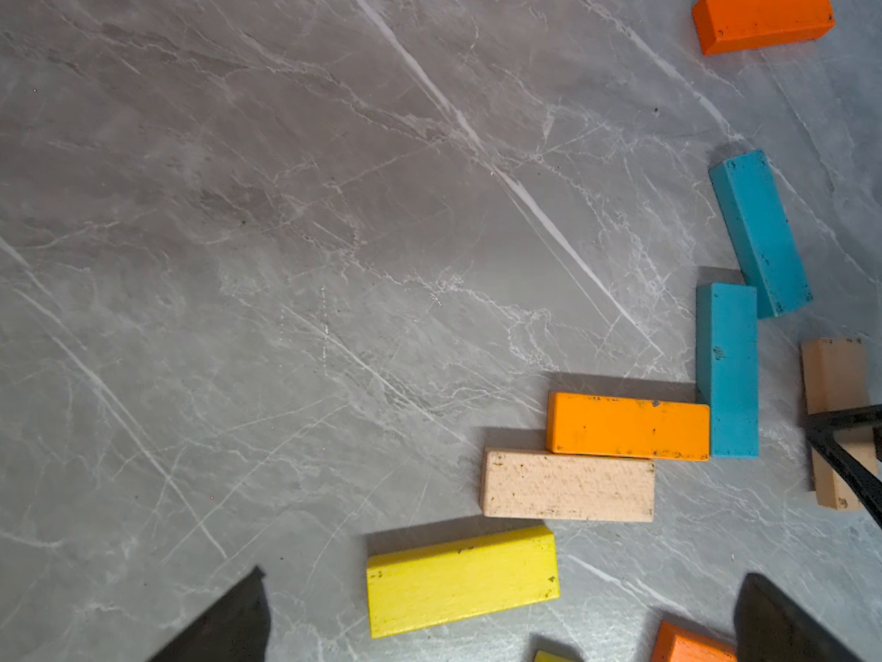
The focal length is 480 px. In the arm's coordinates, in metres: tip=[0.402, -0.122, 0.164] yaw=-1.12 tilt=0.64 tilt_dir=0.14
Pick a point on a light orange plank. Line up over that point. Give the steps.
Light orange plank: at (628, 427)
Going straight down, the gripper lands at: (442, 483)
Gap right in the picture ≈ 0.092 m
Gap up in the picture ≈ 0.025 m
Picture right, in the arm's axes = (cos(yaw), sin(yaw)) = (cos(-1.12), sin(-1.12)) = (0.436, -0.900)
Picture up, in the arm's axes = (-sin(yaw), cos(yaw)) = (0.900, 0.436)
Move = gap right · picture right + gap up · picture up = 0.092 · (0.436, -0.900) + 0.025 · (0.900, 0.436) = (0.063, -0.072) m
Target = tip + move = (0.402, -0.122) + (0.063, -0.072) = (0.465, -0.194) m
Distance to move = √(0.063² + (-0.072)²) = 0.096 m
Lined up already (within 0.02 m)? 0.096 ≥ 0.02, so no
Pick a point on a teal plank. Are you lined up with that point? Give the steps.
Teal plank: at (727, 370)
Going straight down, the gripper lands at: (442, 483)
Gap right in the picture ≈ 0.152 m
Gap up in the picture ≈ 0.053 m
Picture right, in the arm's axes = (cos(yaw), sin(yaw)) = (cos(-1.12), sin(-1.12)) = (0.436, -0.900)
Picture up, in the arm's axes = (-sin(yaw), cos(yaw)) = (0.900, 0.436)
Move = gap right · picture right + gap up · picture up = 0.152 · (0.436, -0.900) + 0.053 · (0.900, 0.436) = (0.114, -0.114) m
Target = tip + move = (0.402, -0.122) + (0.114, -0.114) = (0.516, -0.236) m
Distance to move = √(0.114² + (-0.114)²) = 0.161 m
Lined up (within 0.02 m)? 0.161 ≥ 0.02, so no
